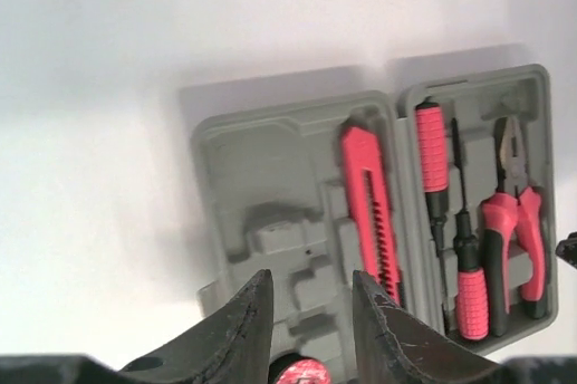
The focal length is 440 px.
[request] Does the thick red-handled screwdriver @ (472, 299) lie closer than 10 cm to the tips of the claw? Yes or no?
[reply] No
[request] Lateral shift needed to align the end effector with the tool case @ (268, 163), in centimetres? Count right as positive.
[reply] -2.6
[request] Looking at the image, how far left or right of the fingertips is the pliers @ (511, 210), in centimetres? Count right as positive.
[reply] +13.8
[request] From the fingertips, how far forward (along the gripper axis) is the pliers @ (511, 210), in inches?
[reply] 4.8
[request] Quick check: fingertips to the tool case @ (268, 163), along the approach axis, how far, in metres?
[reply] 0.110
